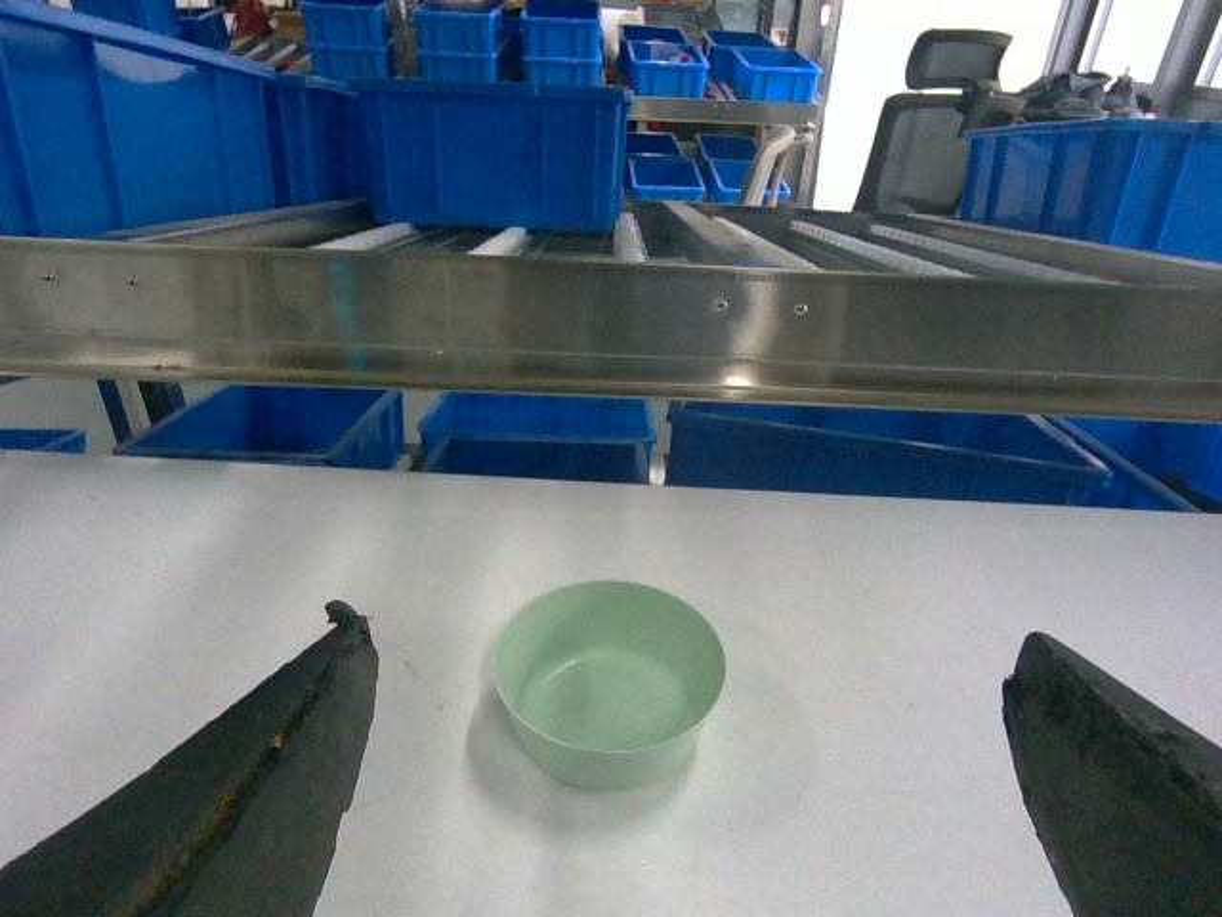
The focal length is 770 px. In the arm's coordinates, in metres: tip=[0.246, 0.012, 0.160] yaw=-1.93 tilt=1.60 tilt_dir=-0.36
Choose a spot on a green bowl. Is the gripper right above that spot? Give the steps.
Green bowl: at (613, 682)
Spot straight below the gripper: below the picture
Gap right in the picture ~ -0.013 m
Gap up in the picture ~ 0.250 m
Picture right, in the arm's axes = (cos(yaw), sin(yaw)) = (cos(-1.93), sin(-1.93)) = (-0.352, -0.936)
Picture up, in the arm's axes = (-sin(yaw), cos(yaw)) = (0.936, -0.352)
Move = gap right * picture right + gap up * picture up = -0.013 * (-0.352, -0.936) + 0.250 * (0.936, -0.352) = (0.239, -0.076) m
Target = tip + move = (0.246, 0.012) + (0.239, -0.076) = (0.485, -0.064) m
Length of the move = sqrt(0.239**2 + (-0.076)**2) = 0.251 m
Lined up (within 0.02 m)? 0.251 >= 0.02, so no
